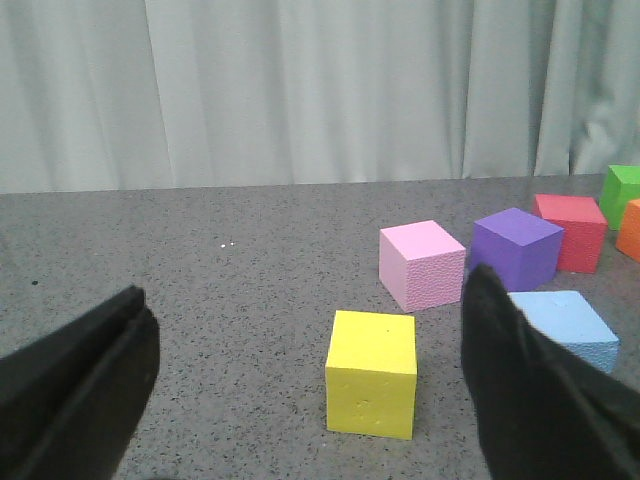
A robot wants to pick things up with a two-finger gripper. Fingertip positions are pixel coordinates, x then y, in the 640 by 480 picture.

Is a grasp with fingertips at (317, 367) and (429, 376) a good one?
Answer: Yes

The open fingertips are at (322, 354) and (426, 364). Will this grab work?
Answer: Yes

